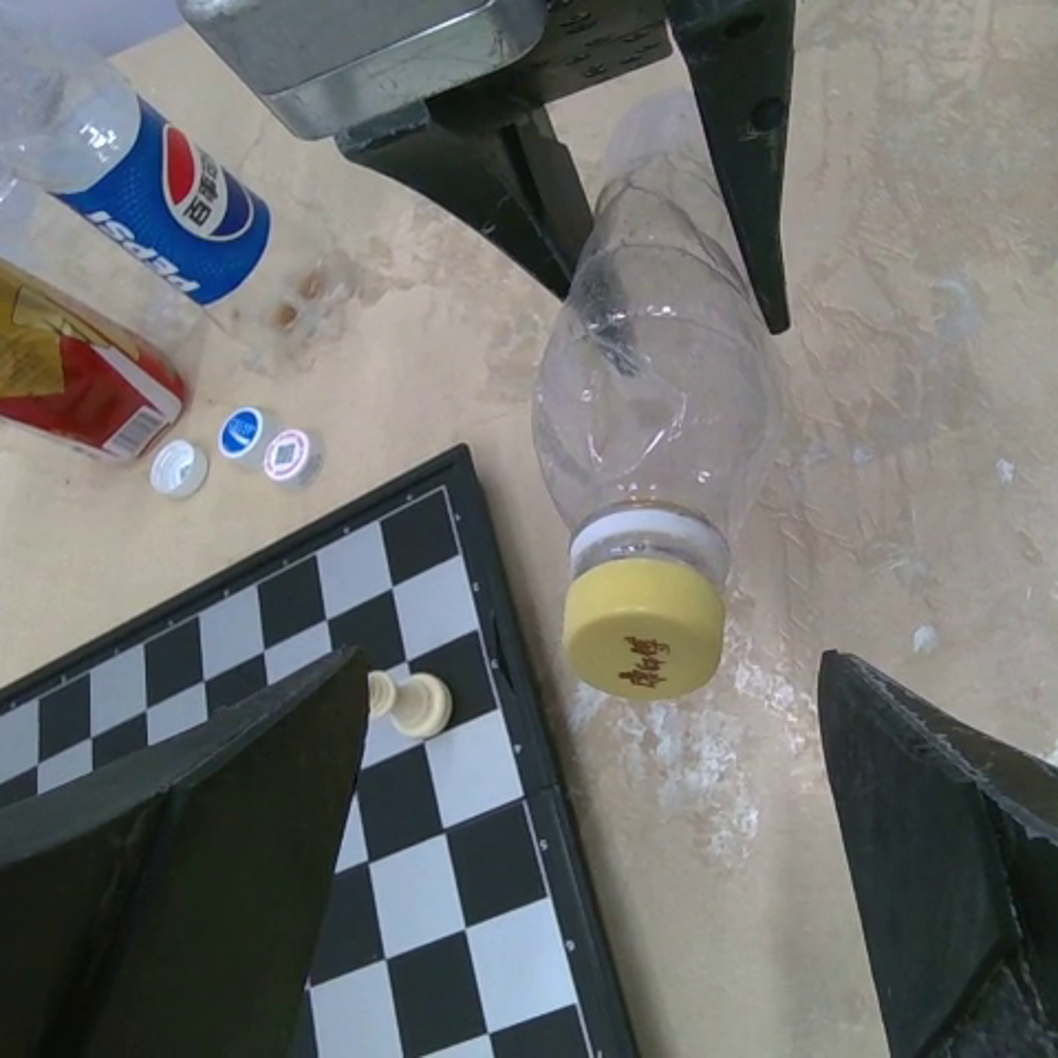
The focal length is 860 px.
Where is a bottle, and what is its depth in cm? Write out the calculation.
Pixel: (655, 419)
Edges: (536, 395), (779, 395)
Apparent size = 779 - 536 = 243 px
True size ≈ 5.3 cm
Distance from the camera = focal length × true size / apparent size = 860 × 5.3 / 243 = 18.8 cm
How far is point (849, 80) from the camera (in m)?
0.40
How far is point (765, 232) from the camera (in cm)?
21.5
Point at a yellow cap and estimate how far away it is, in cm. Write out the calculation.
Pixel: (640, 616)
Edges: (565, 628), (721, 628)
Apparent size = 721 - 565 = 156 px
True size ≈ 2.8 cm
Distance from the camera = focal length × true size / apparent size = 860 × 2.8 / 156 = 15.4 cm
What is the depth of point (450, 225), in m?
0.47
